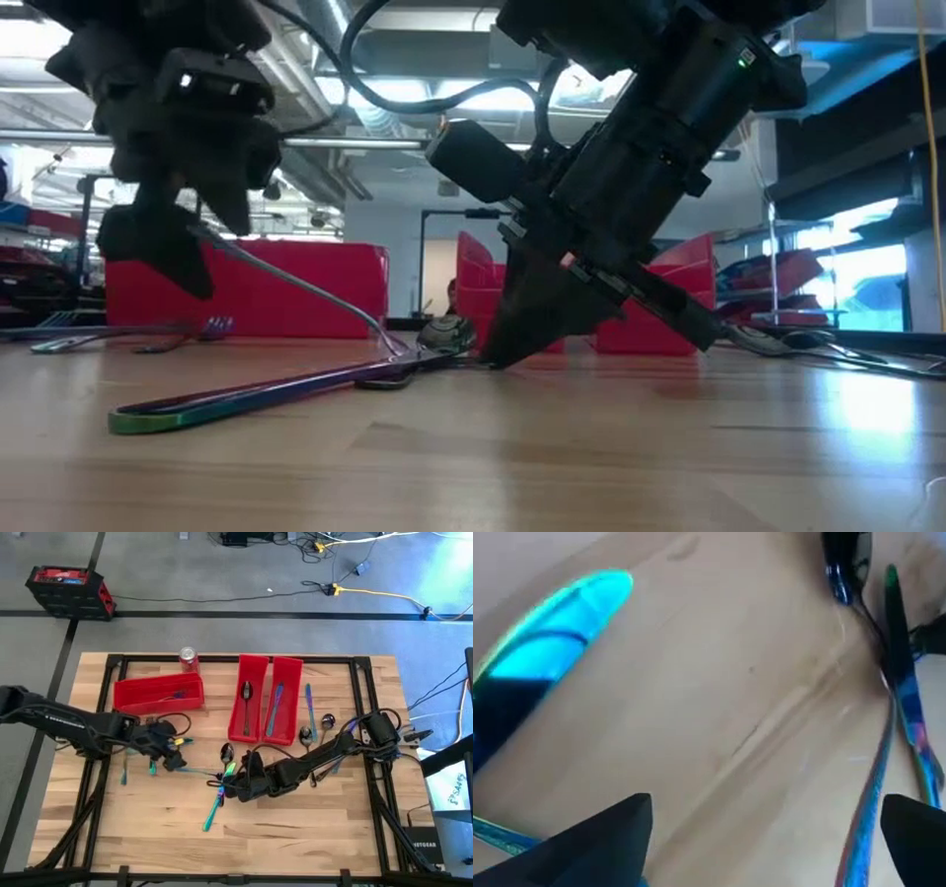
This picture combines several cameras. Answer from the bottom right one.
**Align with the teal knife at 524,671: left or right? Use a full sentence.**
The side of the gripper that the teal knife at 524,671 is on is the left.

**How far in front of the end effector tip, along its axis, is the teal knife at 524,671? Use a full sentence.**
Depth-wise, along the approach, the teal knife at 524,671 lies in front of the fingers by 0.028m.

